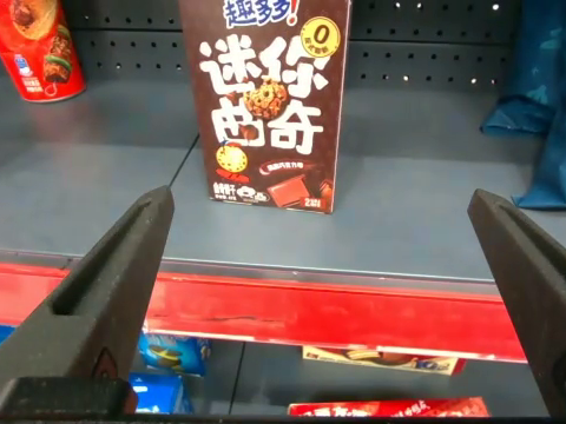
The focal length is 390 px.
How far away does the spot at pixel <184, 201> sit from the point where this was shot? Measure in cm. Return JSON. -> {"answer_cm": 29.3}
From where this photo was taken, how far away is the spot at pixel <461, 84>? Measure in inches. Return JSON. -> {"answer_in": 18.1}
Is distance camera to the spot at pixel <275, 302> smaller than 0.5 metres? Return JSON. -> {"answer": true}
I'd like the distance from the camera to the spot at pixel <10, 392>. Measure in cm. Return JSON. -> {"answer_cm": 6.0}
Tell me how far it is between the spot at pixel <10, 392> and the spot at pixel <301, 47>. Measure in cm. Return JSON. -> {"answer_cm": 20.7}
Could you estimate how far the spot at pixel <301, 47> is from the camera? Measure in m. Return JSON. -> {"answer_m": 0.219}
